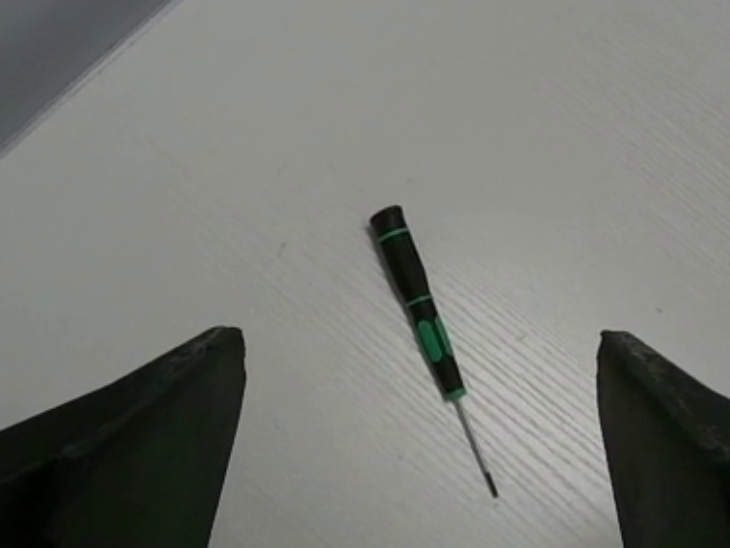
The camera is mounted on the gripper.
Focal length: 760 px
Checking: how far is the surface at (x=382, y=163) from the surface at (x=10, y=243)? Use inches. Answer in JSON.
Answer:
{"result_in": 7}
how far is it the surface at (x=711, y=157) to the surface at (x=514, y=415)
Use inches. Answer in JSON.
Answer:
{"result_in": 7}
From the surface at (x=64, y=376), how far is the surface at (x=10, y=297)? Use inches. Answer in JSON.
Answer:
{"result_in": 2}
Depth estimate for the surface at (x=219, y=388), please. Use inches. Answer in JSON.
Answer:
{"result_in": 6}
what depth is the surface at (x=10, y=297) at
Use inches. Answer in JSON.
Answer:
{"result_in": 15}
Along the viewing direction, how far away is the surface at (x=64, y=376)? Use inches. Answer in JSON.
Answer:
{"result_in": 14}
What's the camera's distance to the surface at (x=382, y=163)? Use inches. Answer in JSON.
Answer:
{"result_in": 16}
